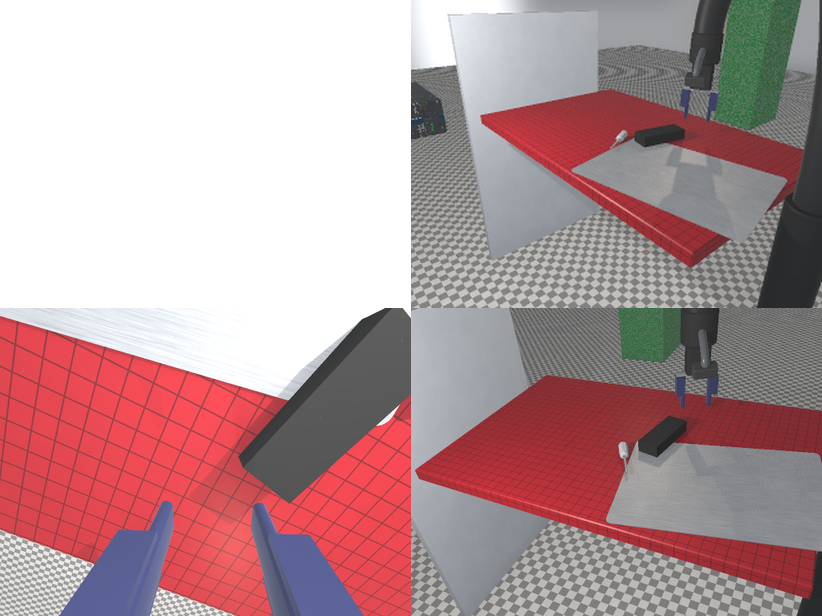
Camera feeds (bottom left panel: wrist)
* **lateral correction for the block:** Right
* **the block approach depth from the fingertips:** 0.025 m
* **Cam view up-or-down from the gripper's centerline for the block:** Up
